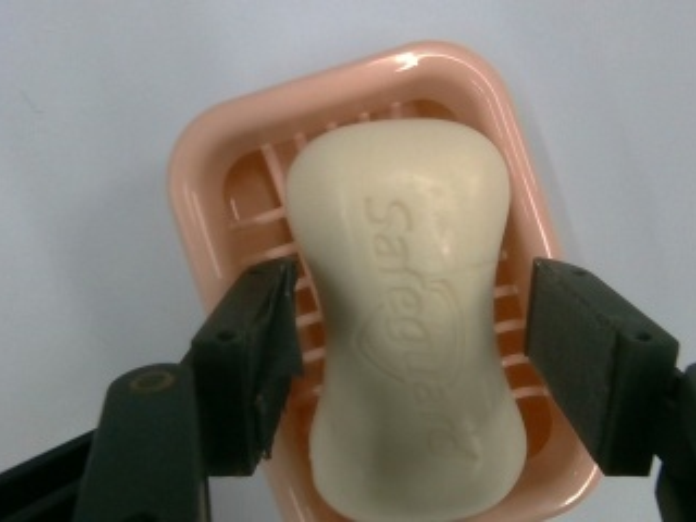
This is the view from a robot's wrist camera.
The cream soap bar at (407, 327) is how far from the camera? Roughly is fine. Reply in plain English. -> Somewhere near 9 cm.
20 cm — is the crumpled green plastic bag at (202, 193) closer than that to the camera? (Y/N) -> No crumpled green plastic bag in view, so I can't say.
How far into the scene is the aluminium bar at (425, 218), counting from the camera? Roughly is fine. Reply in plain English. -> I'd need a view that shows the aluminium bar, and this one doesn't.
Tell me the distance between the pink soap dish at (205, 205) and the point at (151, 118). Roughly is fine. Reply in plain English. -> About 4 cm, straight-line.
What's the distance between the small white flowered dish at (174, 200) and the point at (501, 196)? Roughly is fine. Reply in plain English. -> There isn't a small white flowered dish in this view.
